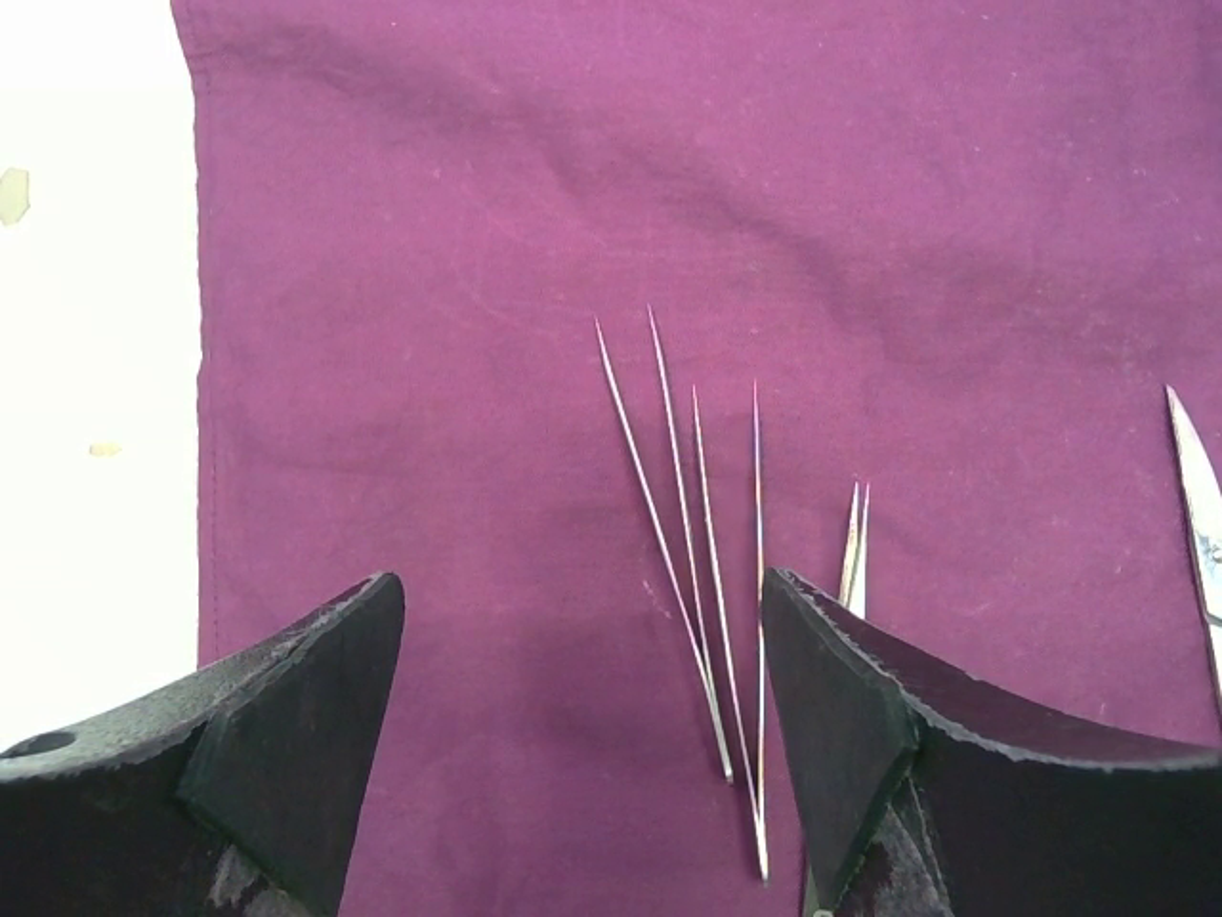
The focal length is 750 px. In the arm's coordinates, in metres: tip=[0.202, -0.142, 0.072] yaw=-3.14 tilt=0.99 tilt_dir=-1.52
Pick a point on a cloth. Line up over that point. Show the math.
Cloth: at (927, 218)
Where the gripper would land: (605, 584)
Offset right in the image ≈ 0.093 m
Offset up in the image ≈ 0.105 m
Image right, in the arm's axes = (cos(yaw), sin(yaw)) = (cos(-3.14), sin(-3.14)) = (-1.000, -0.002)
Image up, in the arm's axes = (-sin(yaw), cos(yaw)) = (0.002, -1.000)
Move = offset right × image right + offset up × image up = 0.093 × (-1.000, -0.002) + 0.105 × (0.002, -1.000) = (-0.093, -0.105) m
Target = tip + move = (0.202, -0.142) + (-0.093, -0.105) = (0.109, -0.247) m
Distance to move = √((-0.093)² + (-0.105)²) = 0.140 m
Lined up to begin with (within 0.02 m)? 0.140 ≥ 0.02, so no
